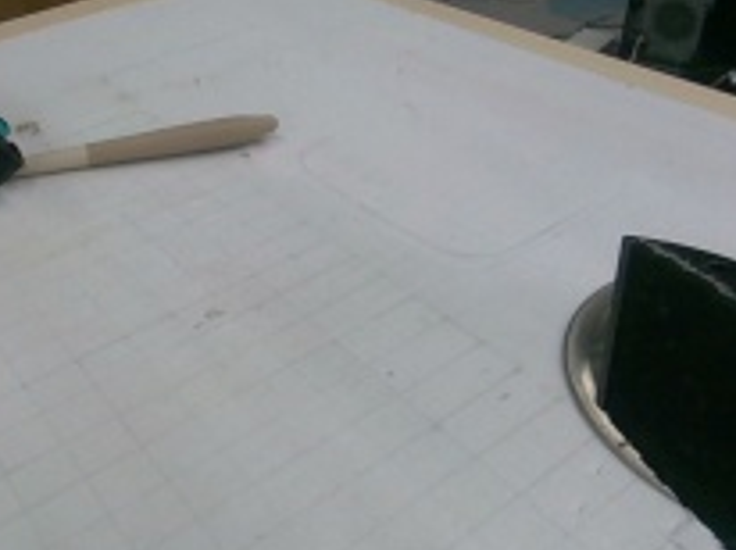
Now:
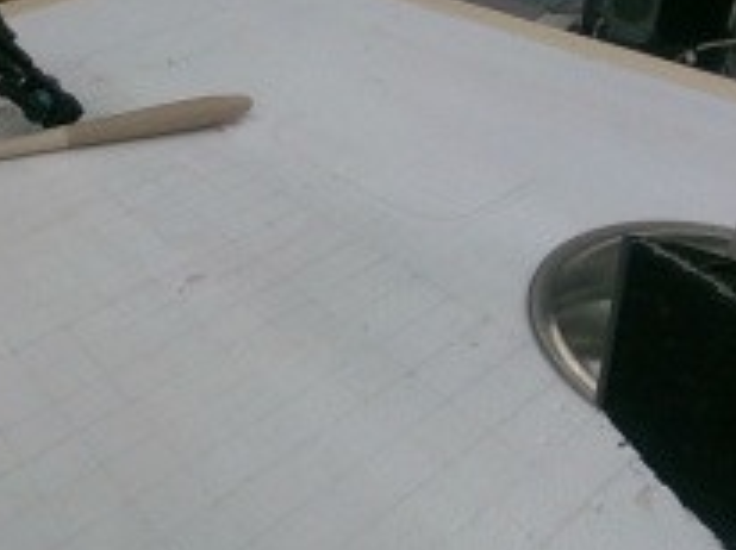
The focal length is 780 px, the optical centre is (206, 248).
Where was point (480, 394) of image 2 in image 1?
[510, 451]
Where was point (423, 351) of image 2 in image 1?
[450, 401]
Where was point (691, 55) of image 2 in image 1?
[735, 76]
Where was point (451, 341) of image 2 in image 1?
[481, 391]
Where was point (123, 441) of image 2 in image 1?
[132, 487]
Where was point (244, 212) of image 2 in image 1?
[267, 243]
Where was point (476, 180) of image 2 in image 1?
[511, 215]
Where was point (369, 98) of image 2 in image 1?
[400, 123]
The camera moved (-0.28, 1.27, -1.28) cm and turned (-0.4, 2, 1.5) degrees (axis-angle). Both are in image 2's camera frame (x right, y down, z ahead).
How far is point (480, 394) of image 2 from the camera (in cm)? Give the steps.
Match in image 1: (510, 451)
Lens distortion: small
Without the rotation = (510, 451) rotated by (0.4, -2, -1.5) degrees = (484, 435)
Parallax in y = 435 - 394 = 41 px
Pixels from centre = 435 - 248 = 187 px
Depth = (focal length * move down - pixels from centre * move ahead) / parallax = (780 * 1.27 - 187 * (-1.28)) / 41 = (990.6 - (-239.36)) / 41 = 1229.96 / 41 = 30.0 cm
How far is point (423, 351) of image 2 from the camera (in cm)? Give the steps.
Match in image 1: (450, 401)
Lens distortion: small
Without the rotation = (450, 401) rotated by (0.4, -2, -1.5) degrees = (424, 388)
Parallax in y = 388 - 351 = 37 px
Pixels from centre = 388 - 248 = 140 px
Depth = (focal length * move down - pixels from centre * move ahead) / parallax = (780 * 1.27 - 140 * (-1.28)) / 37 = (990.6 - (-179.2)) / 37 = 1169.8 / 37 = 31.6 cm
